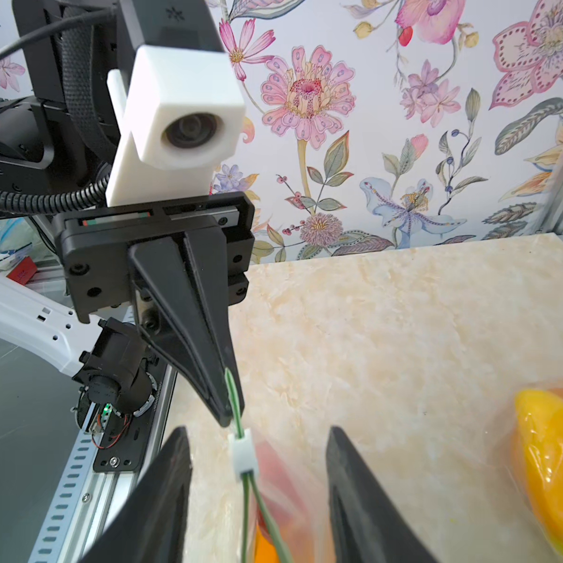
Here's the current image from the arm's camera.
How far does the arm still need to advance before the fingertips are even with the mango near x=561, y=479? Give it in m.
0.099 m

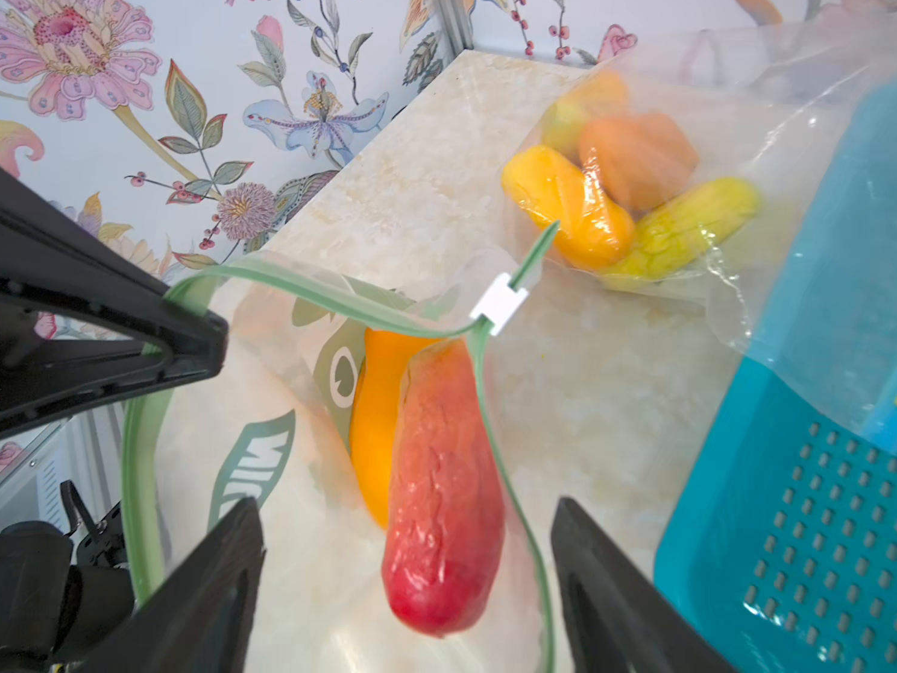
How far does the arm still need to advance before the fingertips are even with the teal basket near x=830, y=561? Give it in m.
0.081 m

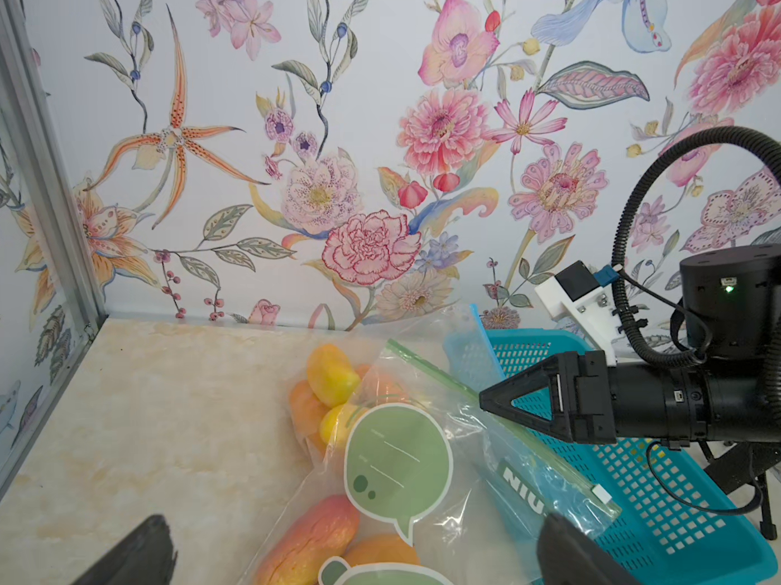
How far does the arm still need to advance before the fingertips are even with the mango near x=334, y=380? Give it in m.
0.297 m

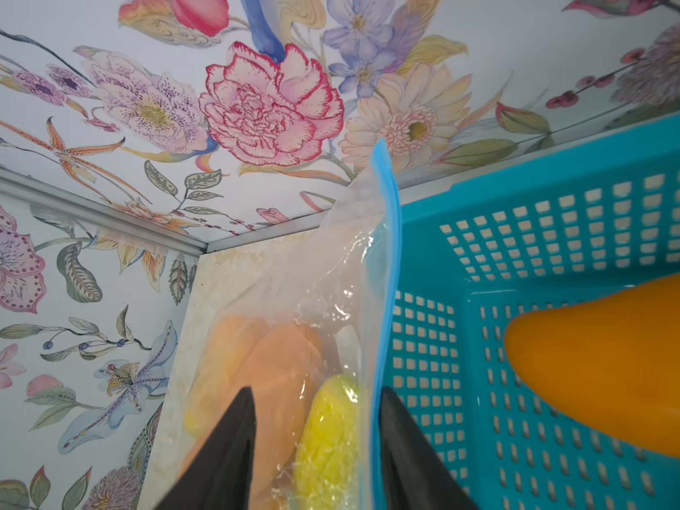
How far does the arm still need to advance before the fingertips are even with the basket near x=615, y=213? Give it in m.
0.079 m

